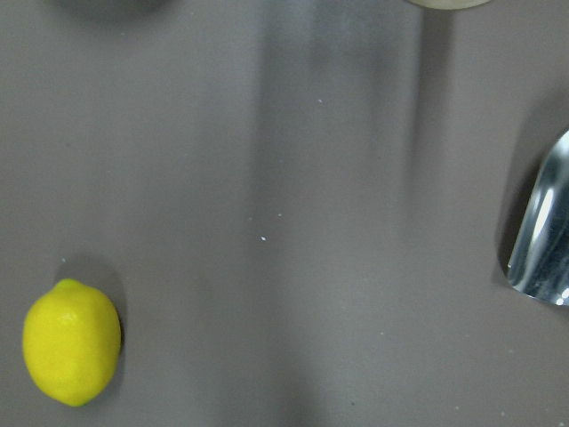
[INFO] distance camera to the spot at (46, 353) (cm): 28.4
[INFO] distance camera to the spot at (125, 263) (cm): 34.0
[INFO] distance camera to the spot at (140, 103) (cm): 33.7
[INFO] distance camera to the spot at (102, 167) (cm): 34.0
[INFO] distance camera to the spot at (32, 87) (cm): 34.2
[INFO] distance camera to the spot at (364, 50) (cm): 32.7
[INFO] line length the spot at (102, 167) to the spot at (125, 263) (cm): 8.2
